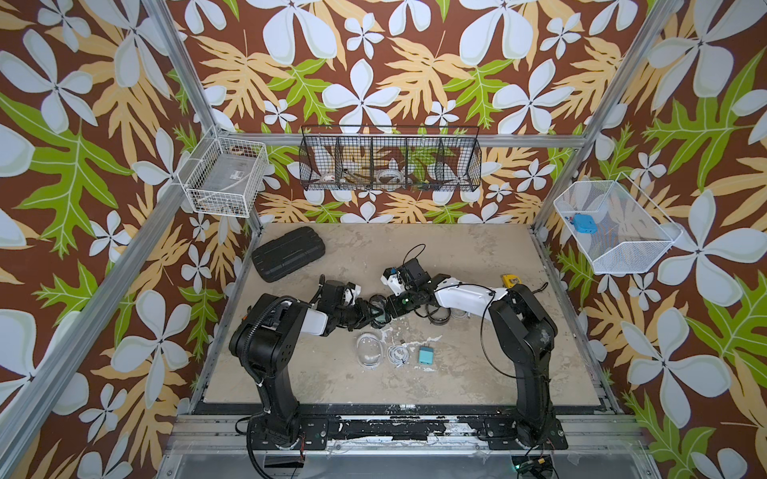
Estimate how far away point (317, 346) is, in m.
0.909
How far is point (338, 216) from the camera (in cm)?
123.6
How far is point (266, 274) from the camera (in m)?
1.018
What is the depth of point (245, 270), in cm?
114.9
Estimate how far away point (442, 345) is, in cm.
91.5
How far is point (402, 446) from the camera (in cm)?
74.5
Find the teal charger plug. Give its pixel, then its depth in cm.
(426, 355), 87.3 cm
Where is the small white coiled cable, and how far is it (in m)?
(399, 355), 0.891 m
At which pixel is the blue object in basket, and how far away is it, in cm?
(583, 223), 87.2 cm
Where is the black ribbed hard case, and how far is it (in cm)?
(303, 244), 109.8 cm
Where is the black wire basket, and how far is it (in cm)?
(374, 158), 99.8 cm
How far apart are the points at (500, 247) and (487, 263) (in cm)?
11.8
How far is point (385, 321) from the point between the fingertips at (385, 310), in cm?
3.4
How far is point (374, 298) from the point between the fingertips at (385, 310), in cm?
5.5
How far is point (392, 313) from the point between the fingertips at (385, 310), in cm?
9.8
